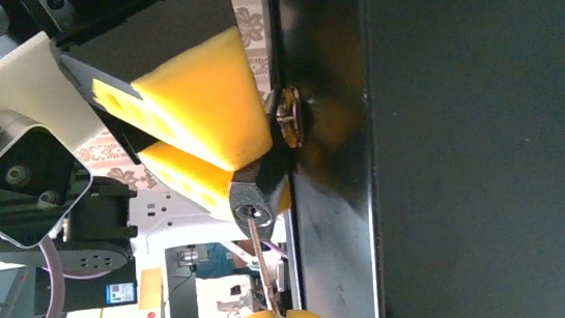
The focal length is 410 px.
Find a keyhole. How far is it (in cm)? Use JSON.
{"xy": [252, 210], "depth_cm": 12.1}
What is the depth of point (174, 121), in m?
0.11
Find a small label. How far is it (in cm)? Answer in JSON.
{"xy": [119, 293], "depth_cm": 100.2}
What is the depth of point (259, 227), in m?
0.12
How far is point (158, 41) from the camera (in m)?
0.12
